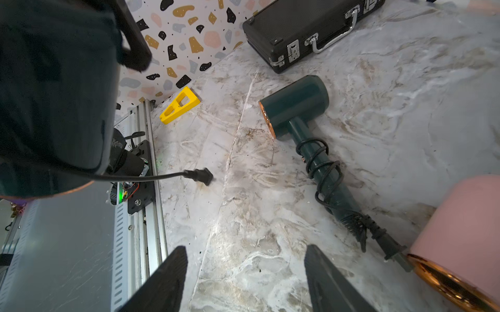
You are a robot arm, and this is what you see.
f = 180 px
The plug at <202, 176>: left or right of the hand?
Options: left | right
left
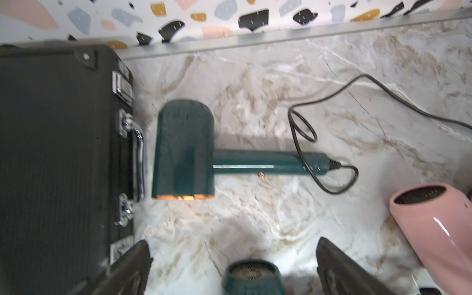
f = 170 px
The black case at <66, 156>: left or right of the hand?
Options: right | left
left
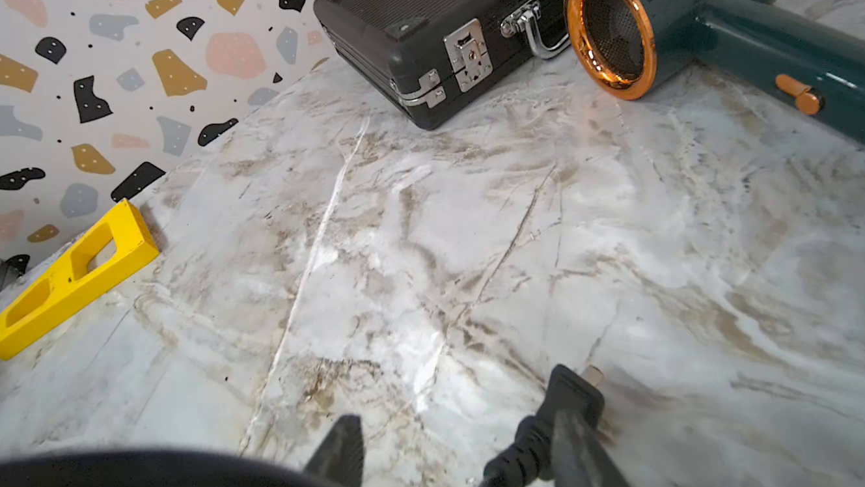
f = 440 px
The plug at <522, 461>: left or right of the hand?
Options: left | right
right
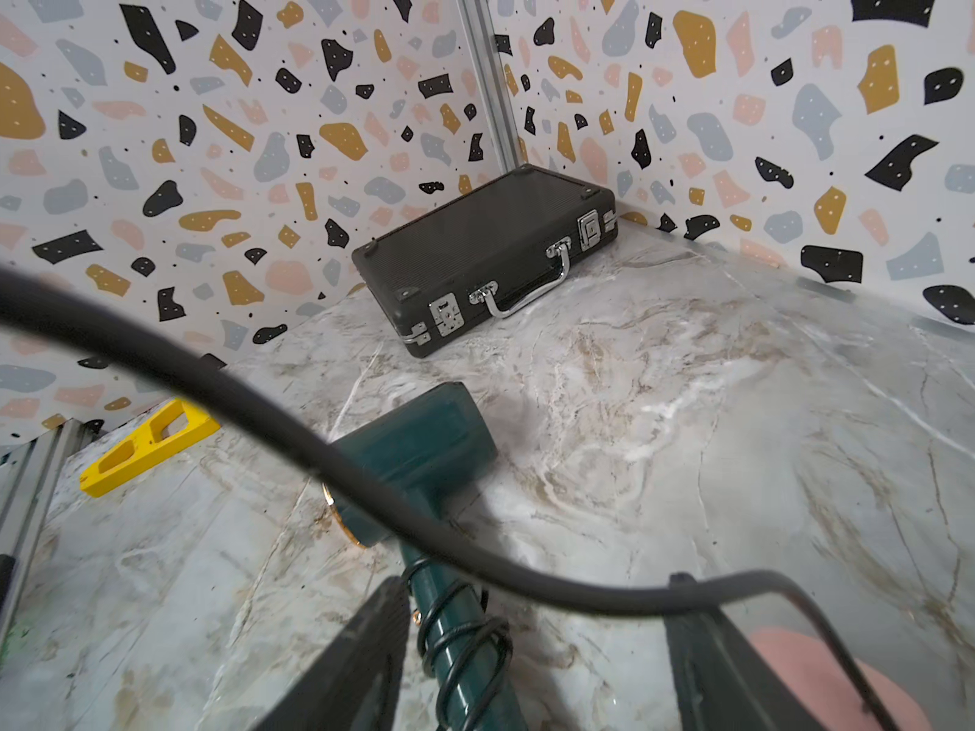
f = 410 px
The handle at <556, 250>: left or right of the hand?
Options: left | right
right
